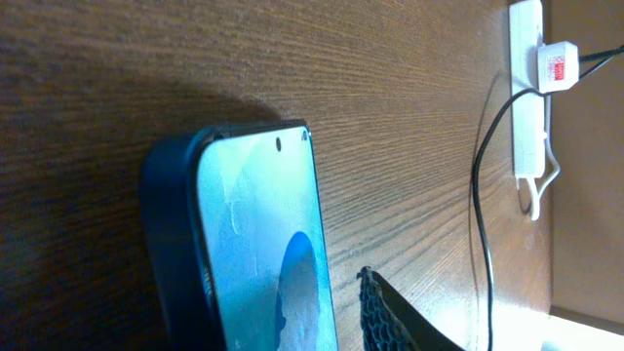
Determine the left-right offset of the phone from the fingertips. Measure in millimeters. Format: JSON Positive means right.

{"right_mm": -13}

